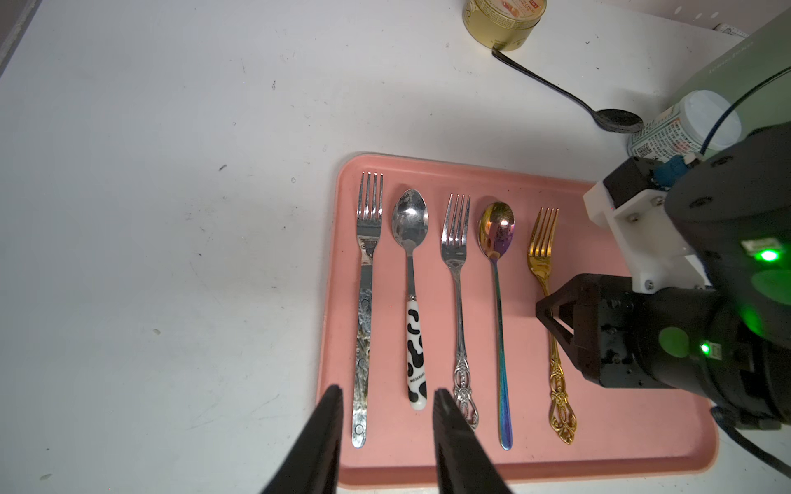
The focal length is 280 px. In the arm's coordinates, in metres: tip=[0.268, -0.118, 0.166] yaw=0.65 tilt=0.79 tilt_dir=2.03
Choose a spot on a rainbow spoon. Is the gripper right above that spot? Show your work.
Rainbow spoon: at (496, 226)
Where the gripper would land: (358, 360)
Gap right in the image ≈ 0.131 m
Gap up in the image ≈ 0.115 m
Image right, in the arm's axes = (cos(yaw), sin(yaw)) = (cos(0.65), sin(0.65)) = (0.796, 0.605)
Image up, in the arm's axes = (-sin(yaw), cos(yaw)) = (-0.605, 0.796)
Move = gap right × image right + gap up × image up = 0.131 × (0.796, 0.605) + 0.115 × (-0.605, 0.796) = (0.035, 0.171) m
Goal = tip + move = (0.268, -0.118) + (0.035, 0.171) = (0.303, 0.053) m
Length of the move = √(0.035² + 0.171²) = 0.175 m
Lined up (within 0.02 m)? 0.175 ≥ 0.02, so no
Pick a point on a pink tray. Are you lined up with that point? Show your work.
Pink tray: at (642, 428)
Where the gripper would land: (358, 360)
Gap right in the image ≈ 0.273 m
Gap up in the image ≈ -0.062 m
Image right, in the arm's axes = (cos(yaw), sin(yaw)) = (cos(0.65), sin(0.65)) = (0.796, 0.605)
Image up, in the arm's axes = (-sin(yaw), cos(yaw)) = (-0.605, 0.796)
Move = gap right × image right + gap up × image up = 0.273 × (0.796, 0.605) + (-0.062) × (-0.605, 0.796) = (0.255, 0.116) m
Goal = tip + move = (0.268, -0.118) + (0.255, 0.116) = (0.523, -0.002) m
Length of the move = √(0.255² + 0.116²) = 0.280 m
Lined up (within 0.02 m)? 0.280 ≥ 0.02, so no
